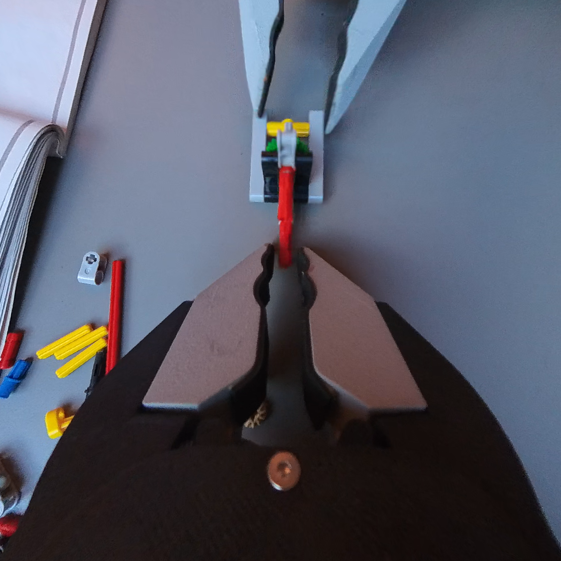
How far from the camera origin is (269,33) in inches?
5.04

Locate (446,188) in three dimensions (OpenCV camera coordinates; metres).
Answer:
(0.106, -0.059, 0.174)

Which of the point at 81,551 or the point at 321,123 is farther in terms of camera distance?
the point at 321,123

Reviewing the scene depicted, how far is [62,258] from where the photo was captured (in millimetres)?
144

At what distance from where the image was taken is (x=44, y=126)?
5.54 inches

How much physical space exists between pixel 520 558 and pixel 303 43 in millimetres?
251

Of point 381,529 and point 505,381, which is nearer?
point 381,529

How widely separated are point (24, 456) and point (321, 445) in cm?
13.0

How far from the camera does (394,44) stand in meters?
0.196

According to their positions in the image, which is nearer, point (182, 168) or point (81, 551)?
point (81, 551)

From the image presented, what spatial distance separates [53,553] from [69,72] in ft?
0.712

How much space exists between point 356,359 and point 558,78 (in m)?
0.289

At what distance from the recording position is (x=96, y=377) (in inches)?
5.06

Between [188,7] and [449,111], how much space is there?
190 mm

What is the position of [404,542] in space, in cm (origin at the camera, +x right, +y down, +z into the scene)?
(1.9, 3.9, 4.2)

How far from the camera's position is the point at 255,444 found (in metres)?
0.134

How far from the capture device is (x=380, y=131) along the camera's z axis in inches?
7.05

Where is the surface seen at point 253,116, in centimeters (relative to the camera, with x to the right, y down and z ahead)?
(-1.6, -9.9, 16.8)

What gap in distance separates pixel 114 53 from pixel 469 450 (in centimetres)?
25.2

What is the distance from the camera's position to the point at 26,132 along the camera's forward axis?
0.137 meters

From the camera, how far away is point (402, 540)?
0.043 metres
